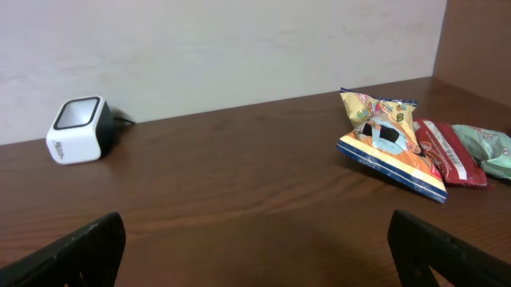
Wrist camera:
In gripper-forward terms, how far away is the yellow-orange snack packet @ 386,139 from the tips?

9.2 inches

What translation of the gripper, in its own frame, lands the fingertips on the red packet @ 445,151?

right by 10.2 inches, down by 3.4 inches, forward by 9.6 inches

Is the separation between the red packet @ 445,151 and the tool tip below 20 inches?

yep

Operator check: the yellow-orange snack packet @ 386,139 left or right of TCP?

right

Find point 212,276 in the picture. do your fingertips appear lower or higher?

higher

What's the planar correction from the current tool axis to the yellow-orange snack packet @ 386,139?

right by 6.7 inches, down by 2.5 inches

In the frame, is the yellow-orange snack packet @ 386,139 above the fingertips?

yep

